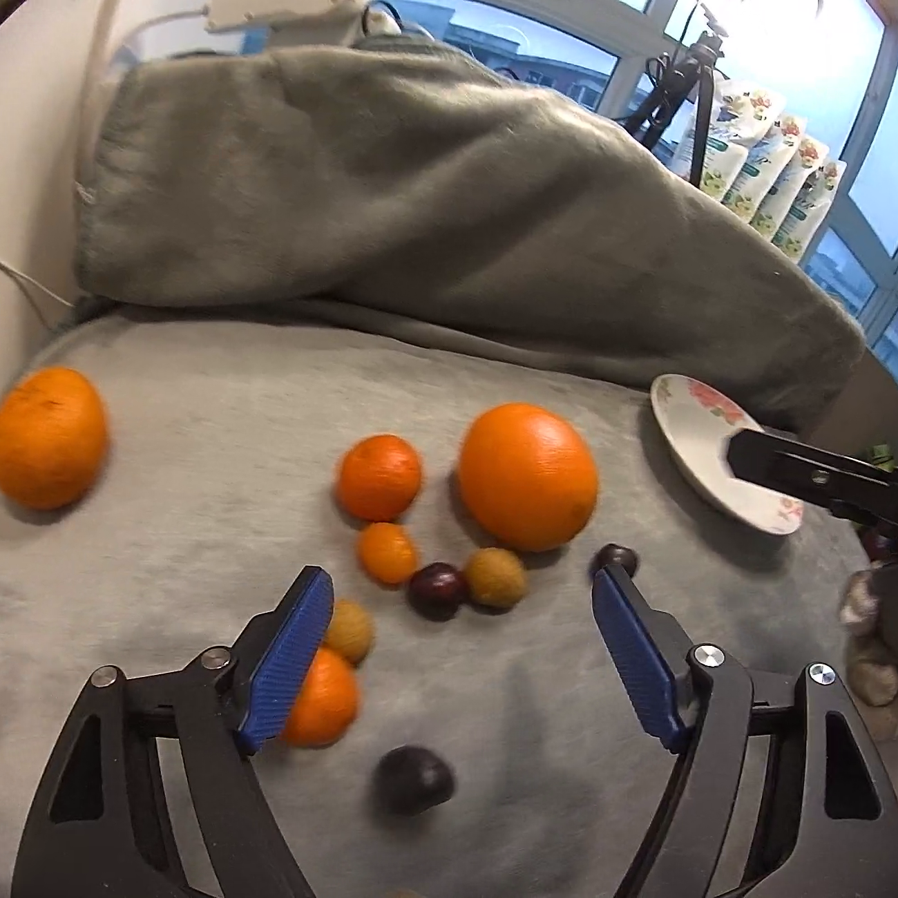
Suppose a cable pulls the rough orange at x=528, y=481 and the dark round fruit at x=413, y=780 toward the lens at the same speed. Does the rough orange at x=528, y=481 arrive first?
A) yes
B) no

B)

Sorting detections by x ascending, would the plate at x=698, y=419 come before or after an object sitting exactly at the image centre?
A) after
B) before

A)

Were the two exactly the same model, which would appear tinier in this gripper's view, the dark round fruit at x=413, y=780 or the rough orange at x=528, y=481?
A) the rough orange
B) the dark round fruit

A)

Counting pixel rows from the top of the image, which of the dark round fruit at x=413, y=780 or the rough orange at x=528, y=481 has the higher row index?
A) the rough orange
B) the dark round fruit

B)

